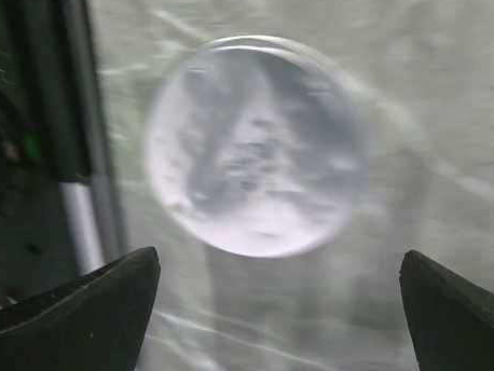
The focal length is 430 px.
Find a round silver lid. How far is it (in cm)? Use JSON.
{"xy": [255, 152], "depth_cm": 16.8}
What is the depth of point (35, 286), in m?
0.20
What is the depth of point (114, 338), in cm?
11.6
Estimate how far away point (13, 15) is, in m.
0.15
